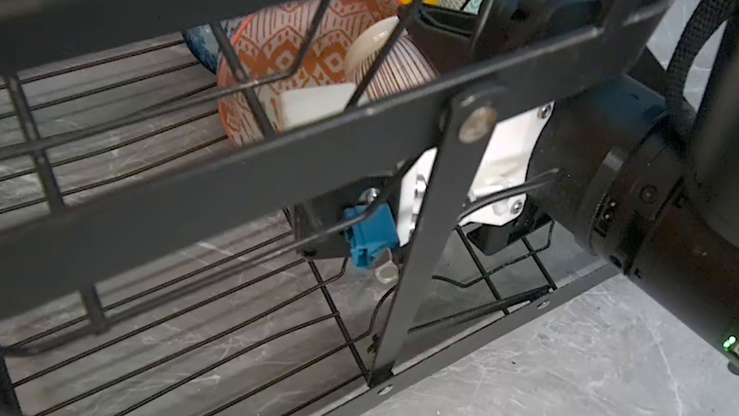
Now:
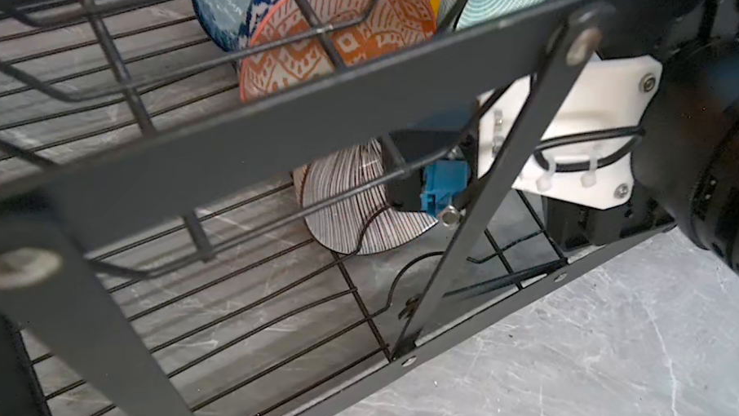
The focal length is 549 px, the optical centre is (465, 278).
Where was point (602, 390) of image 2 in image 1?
[606, 415]
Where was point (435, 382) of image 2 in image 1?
[438, 412]
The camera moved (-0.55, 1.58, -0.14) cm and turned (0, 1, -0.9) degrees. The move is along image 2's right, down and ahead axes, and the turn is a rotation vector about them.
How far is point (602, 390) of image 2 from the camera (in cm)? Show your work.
Match in image 1: (606, 415)
Lens distortion: small, but non-square pixels can throw off triangulation
Estimated depth ≈ 35.2 cm
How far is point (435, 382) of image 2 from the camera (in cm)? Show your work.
Match in image 1: (438, 412)
Lens distortion: small, but non-square pixels can throw off triangulation
Estimated depth ≈ 32.6 cm
